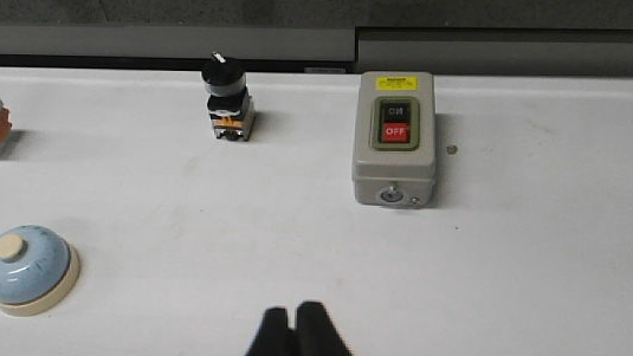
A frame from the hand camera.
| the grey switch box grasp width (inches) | 2 |
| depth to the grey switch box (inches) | 16 |
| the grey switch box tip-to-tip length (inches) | 4 |
